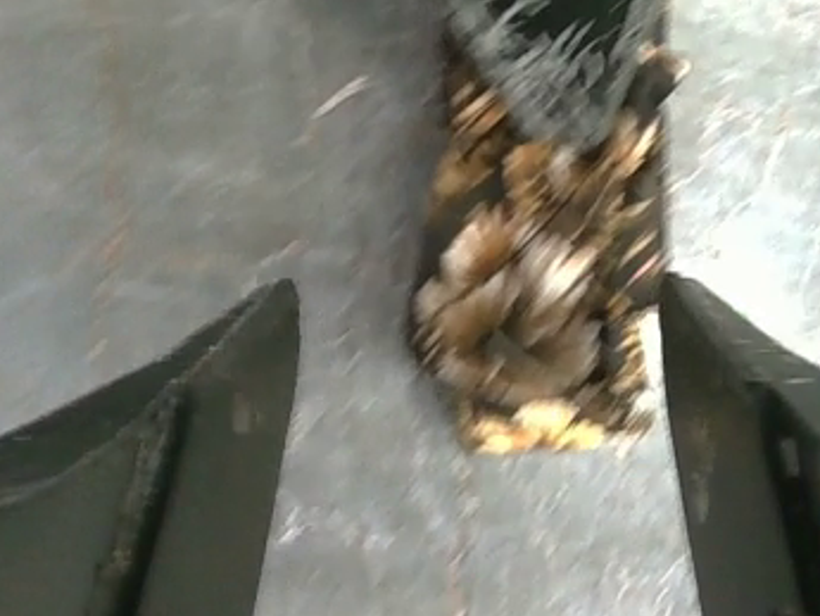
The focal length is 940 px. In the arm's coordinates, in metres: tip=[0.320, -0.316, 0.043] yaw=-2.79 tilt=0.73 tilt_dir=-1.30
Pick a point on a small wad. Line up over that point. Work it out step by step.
Small wad: at (535, 315)
Spot straight below the gripper: (476, 292)
Gap right in the picture ≈ 0.009 m
Gap up in the picture ≈ -0.003 m
Picture right, in the arm's axes = (cos(yaw), sin(yaw)) = (cos(-2.79), sin(-2.79)) = (-0.939, -0.344)
Picture up, in the arm's axes = (-sin(yaw), cos(yaw)) = (0.344, -0.939)
Move = gap right * picture right + gap up * picture up = 0.009 * (-0.939, -0.344) + (-0.003) * (0.344, -0.939) = (-0.009, 0.000) m
New position = tip + move = (0.320, -0.316) + (-0.009, 0.000) = (0.311, -0.316) m
Length of the move = sqrt((-0.009)^2 + 0.000^2) = 0.009 m
Lined up already (within 0.02 m)? 0.009 < 0.02, so yes
